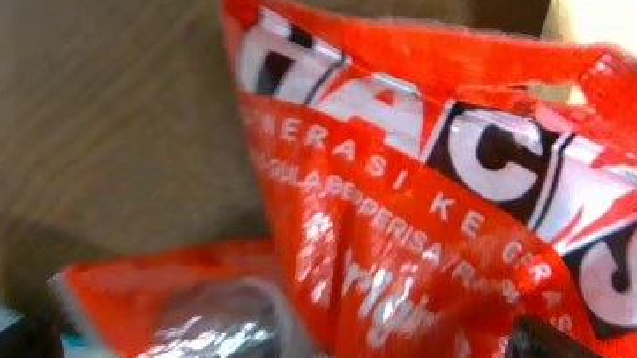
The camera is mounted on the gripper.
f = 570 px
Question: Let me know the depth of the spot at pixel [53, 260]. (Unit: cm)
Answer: The spot at pixel [53, 260] sits about 21.9 cm away.

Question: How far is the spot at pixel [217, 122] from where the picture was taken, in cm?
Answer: Close to 16.9 cm.

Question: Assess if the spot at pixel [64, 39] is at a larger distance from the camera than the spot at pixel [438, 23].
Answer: Yep.

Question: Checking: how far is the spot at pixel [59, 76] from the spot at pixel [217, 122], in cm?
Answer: 6.8 cm

